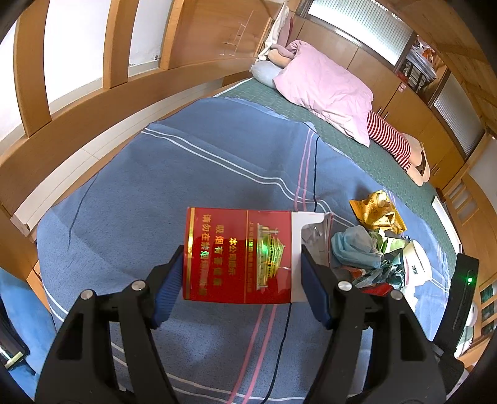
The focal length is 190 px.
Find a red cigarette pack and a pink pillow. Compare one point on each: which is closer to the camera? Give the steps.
Red cigarette pack: at (239, 254), depth ≈ 10.3 cm
Pink pillow: at (326, 90), depth ≈ 62.7 cm
Compare the depths: 10.3 < 62.7
Answer: red cigarette pack
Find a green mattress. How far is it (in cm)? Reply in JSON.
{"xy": [357, 146], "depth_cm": 63.6}
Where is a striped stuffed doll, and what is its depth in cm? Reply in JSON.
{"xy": [391, 140], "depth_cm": 76.8}
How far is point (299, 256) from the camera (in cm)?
10.1
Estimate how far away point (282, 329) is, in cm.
17.1
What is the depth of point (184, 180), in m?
0.260
